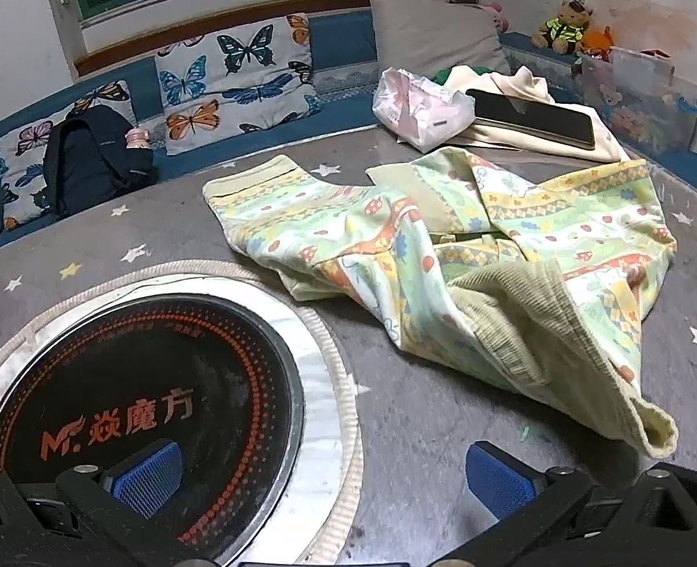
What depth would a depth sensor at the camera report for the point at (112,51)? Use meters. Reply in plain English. The scene depth at the point at (112,51) is 1.66m.
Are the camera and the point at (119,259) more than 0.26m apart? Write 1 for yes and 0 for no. 1
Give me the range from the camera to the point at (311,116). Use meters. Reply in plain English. Relative to the camera, the point at (311,116) sits at a depth of 1.64m.
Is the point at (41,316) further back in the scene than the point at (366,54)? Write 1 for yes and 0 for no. 0
